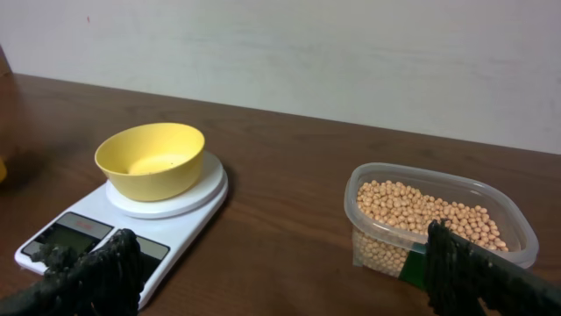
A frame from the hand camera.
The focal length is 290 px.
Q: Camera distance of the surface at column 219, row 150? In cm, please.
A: It's about 49.0 centimeters away.
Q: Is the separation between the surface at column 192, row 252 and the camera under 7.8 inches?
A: no
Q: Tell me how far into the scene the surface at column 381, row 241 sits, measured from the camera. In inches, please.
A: Its depth is about 9.7 inches.
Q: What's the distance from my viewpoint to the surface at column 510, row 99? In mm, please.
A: The camera is 485 millimeters from the surface at column 510, row 99.
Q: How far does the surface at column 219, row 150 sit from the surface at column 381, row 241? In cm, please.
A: Around 32.1 centimeters, point to point.
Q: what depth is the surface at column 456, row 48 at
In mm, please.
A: The depth is 476 millimeters.
